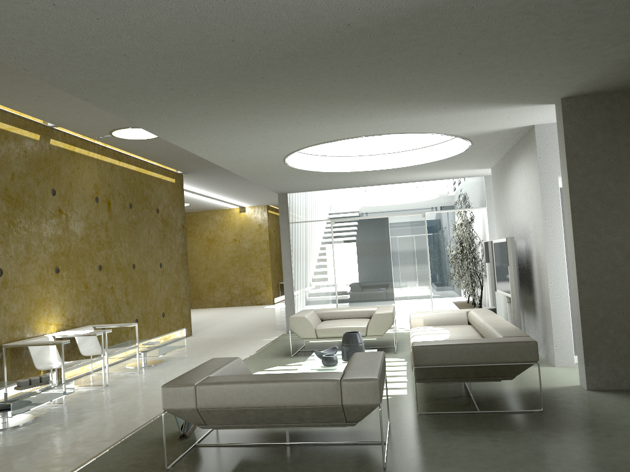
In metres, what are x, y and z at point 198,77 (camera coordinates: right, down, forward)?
(-0.83, -1.13, 3.87)

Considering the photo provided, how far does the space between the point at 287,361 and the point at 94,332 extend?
98.7 inches

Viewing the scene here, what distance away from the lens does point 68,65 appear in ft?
11.5

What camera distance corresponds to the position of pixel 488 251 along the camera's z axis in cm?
862

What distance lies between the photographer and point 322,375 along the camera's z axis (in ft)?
11.8

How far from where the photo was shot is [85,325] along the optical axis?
7.47 m

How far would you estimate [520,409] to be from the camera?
451 cm

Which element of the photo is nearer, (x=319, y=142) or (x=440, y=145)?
(x=319, y=142)

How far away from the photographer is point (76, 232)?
7438mm

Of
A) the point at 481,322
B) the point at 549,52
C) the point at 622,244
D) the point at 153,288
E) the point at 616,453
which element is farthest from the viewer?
the point at 153,288

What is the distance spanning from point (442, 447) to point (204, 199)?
1266 cm

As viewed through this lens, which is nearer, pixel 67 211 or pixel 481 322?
pixel 481 322

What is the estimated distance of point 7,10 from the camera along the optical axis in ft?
8.97

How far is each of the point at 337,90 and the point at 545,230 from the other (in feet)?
10.2

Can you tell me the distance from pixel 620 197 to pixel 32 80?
571 cm

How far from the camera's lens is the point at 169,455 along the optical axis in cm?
398

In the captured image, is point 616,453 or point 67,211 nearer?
point 616,453

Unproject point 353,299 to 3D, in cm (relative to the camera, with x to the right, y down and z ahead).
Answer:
(73, 120, 1031)

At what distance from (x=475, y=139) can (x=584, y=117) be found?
176cm

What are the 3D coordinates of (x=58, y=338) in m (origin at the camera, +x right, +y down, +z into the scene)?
(-3.24, 1.30, 6.88)

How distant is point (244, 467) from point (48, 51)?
2.90 meters

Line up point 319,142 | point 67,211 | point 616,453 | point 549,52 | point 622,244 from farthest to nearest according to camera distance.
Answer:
point 67,211
point 319,142
point 622,244
point 549,52
point 616,453

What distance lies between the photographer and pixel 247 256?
1812 cm
